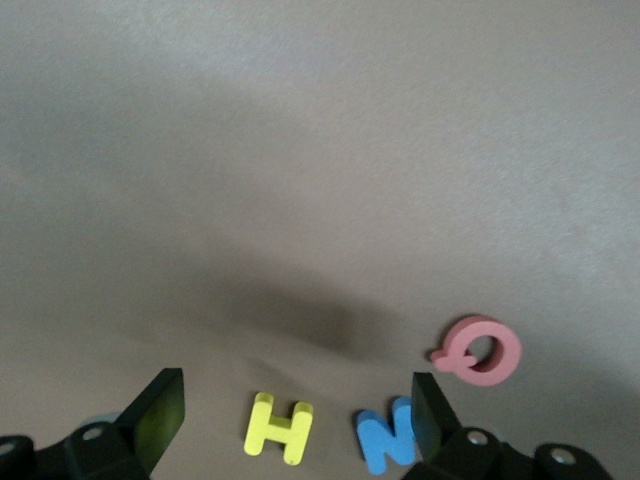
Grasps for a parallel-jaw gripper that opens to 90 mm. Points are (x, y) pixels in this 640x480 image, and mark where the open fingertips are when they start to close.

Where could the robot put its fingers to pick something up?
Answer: [[421, 385], [532, 317]]

